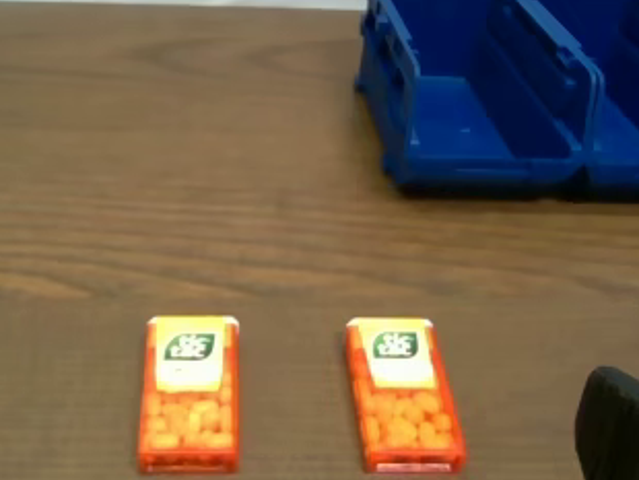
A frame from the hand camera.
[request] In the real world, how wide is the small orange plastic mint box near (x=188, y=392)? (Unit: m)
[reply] 0.036
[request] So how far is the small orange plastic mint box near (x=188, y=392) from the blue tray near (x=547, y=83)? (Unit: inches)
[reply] 10.8
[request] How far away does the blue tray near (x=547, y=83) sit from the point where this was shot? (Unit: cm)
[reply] 38.8
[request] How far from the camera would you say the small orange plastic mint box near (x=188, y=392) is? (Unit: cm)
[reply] 25.6
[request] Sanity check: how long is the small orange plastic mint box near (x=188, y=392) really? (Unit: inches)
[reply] 2.4
